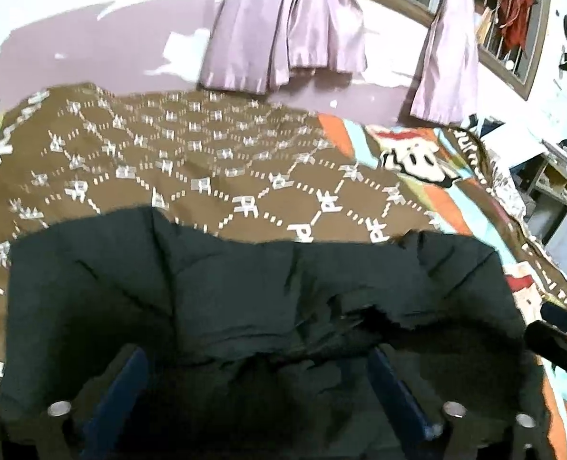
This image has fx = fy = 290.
The estimated distance from the brown patterned blanket at pixel (177, 161) to the large dark garment at pixel (253, 289) is 29.4 centimetres.
The Euclidean distance from pixel (99, 106) to pixel (187, 201) measures 37.0 centimetres.
The distance from the camera to pixel (99, 106) exceeds that to the large dark garment at pixel (253, 289) by 26.8 centimetres.
Of the brown patterned blanket at pixel (177, 161) and pixel (70, 186), the one with the larger depth is the brown patterned blanket at pixel (177, 161).
Of pixel (210, 39) and pixel (188, 348), the more distant from the viewpoint is pixel (210, 39).
The range from the camera to pixel (384, 140) is 83.6 centimetres.
From the lens, pixel (443, 367) is about 18.4 centimetres away.
The z-distance from the camera to pixel (187, 201) is 33.2 centimetres.
